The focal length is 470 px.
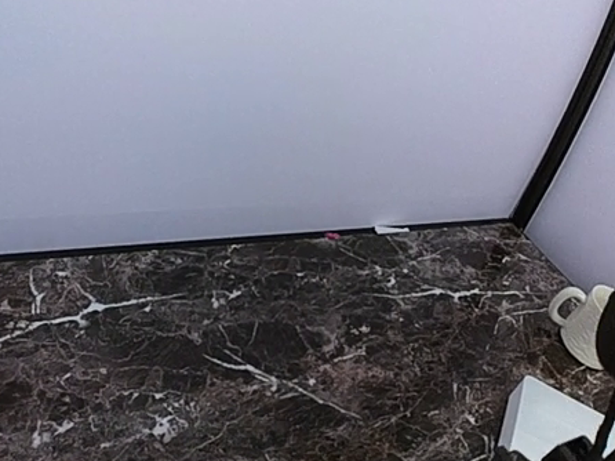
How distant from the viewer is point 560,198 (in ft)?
2.80

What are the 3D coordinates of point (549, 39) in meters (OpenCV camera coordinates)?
(0.396, -0.313, 0.663)

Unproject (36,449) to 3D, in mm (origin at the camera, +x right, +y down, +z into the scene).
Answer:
(-234, 188, 332)

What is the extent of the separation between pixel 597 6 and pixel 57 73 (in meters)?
0.83

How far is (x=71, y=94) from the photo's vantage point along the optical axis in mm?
443

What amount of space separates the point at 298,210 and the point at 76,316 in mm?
343

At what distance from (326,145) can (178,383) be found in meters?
0.36

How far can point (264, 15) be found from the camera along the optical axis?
1.572 feet

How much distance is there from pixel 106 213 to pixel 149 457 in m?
0.31

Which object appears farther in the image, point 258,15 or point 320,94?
point 320,94

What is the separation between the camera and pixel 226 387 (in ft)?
1.46

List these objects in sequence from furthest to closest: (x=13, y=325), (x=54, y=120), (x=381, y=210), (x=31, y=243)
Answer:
(x=381, y=210)
(x=31, y=243)
(x=54, y=120)
(x=13, y=325)

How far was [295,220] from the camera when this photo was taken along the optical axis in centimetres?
68.8

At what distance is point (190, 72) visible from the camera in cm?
48.8

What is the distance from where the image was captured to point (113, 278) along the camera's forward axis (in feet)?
1.70

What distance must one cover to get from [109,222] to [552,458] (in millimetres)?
533

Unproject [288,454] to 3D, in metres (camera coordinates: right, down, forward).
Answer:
(-0.017, 0.204, 0.399)

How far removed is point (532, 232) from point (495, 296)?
33.1cm

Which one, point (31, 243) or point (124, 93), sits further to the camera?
point (31, 243)

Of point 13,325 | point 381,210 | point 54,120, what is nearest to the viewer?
point 13,325

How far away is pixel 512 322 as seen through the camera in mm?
629

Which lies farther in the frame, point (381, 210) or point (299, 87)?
point (381, 210)

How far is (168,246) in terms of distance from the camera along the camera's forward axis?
23.09 inches
